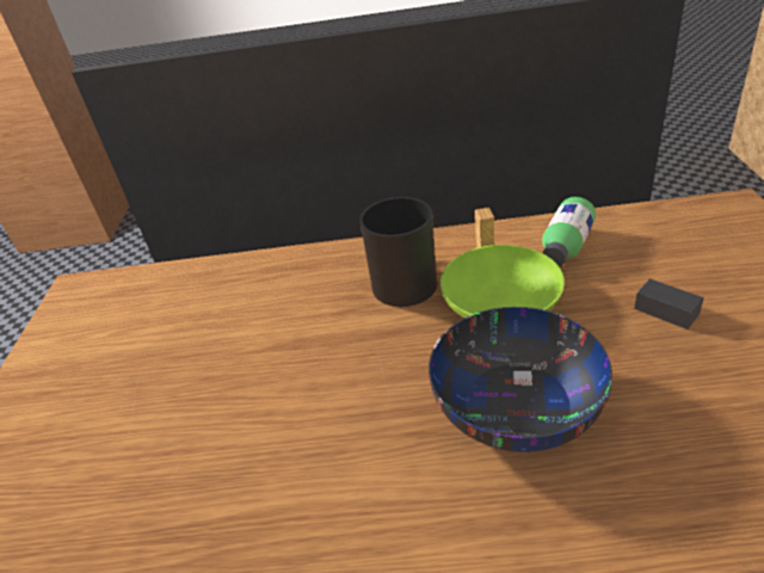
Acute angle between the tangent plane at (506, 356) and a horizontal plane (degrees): 38 degrees
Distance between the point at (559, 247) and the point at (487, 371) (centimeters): 20 cm
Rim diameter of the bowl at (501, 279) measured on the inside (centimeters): 14 cm
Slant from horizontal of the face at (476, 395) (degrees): 0 degrees
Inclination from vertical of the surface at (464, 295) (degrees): 62 degrees
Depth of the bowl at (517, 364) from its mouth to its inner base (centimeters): 5 cm
